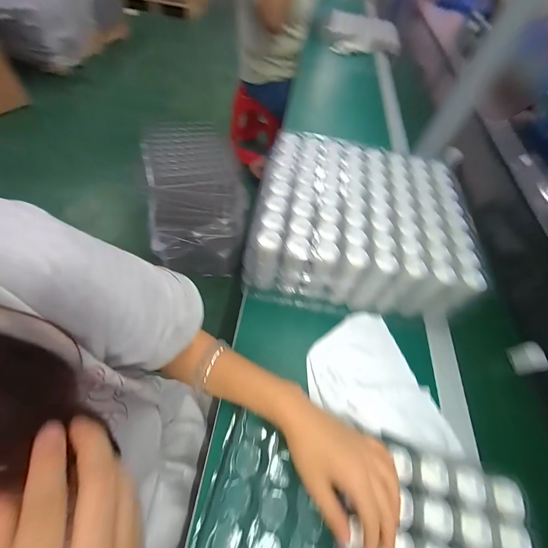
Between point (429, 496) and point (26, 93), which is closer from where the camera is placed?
point (429, 496)

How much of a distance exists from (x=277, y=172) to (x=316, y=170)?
2.60 inches

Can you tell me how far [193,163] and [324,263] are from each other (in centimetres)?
77.3

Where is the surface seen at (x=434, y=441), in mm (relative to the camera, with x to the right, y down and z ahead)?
(199, 207, 337)

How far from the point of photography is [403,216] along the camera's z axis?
42.5 centimetres

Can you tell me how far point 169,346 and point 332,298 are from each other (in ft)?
0.820

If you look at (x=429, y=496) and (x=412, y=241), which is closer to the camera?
(x=429, y=496)

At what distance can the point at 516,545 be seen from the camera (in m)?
0.276

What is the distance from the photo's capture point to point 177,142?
0.997 metres

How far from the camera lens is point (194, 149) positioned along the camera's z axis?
3.310 feet

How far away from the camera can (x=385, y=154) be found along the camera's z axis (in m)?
0.513

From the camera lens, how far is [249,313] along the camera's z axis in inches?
17.68

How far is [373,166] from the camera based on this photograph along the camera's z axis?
19.39 inches

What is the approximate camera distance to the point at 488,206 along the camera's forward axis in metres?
1.313

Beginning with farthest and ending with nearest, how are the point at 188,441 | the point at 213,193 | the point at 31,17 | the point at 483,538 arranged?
the point at 31,17 > the point at 213,193 > the point at 188,441 > the point at 483,538

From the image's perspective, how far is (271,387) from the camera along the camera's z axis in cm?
29.7

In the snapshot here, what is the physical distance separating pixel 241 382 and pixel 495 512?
30.1 centimetres

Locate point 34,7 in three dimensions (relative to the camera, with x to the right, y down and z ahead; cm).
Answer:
(-155.0, -172.4, 176.4)

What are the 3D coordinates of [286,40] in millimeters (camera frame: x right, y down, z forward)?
(52, -983, 1145)

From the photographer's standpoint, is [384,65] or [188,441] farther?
[384,65]

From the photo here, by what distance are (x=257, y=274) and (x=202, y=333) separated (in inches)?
4.67

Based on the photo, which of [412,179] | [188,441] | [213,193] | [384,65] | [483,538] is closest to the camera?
[483,538]

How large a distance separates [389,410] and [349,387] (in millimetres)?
56
